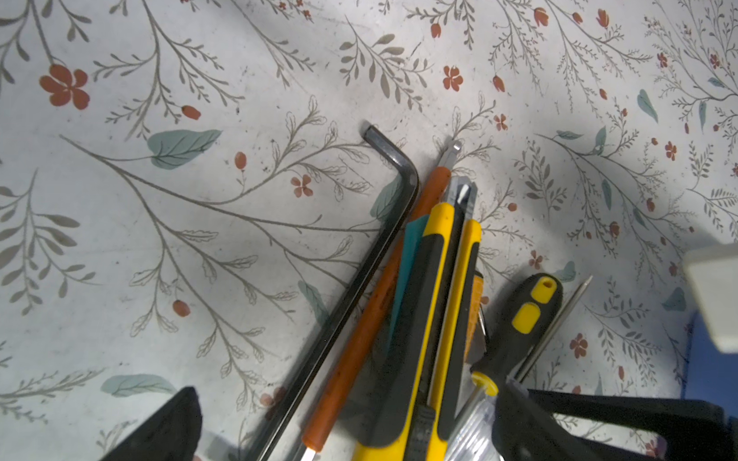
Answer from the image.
So how far is the point at (385, 18) from the point at (280, 193) in cm? Round it. Return JSON.
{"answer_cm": 12}

Range to the point at (385, 18) in cm? Round it. Return JSON.
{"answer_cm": 19}

Depth of the point at (570, 455) from the viewer in cm? Round it. Return JSON.
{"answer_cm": 7}

How far back from the lens is the point at (280, 193) in cm? Round it. Return JSON.
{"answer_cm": 16}

Is the point at (429, 397) farther from the camera than the point at (655, 169), or is it the other way around? Return JSON.
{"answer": "point at (655, 169)"}

the depth at the point at (464, 50) in cm? Round it. Return JSON.
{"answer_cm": 21}

Camera-to-point at (652, 273) range in cm? Round it. Return JSON.
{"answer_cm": 27}

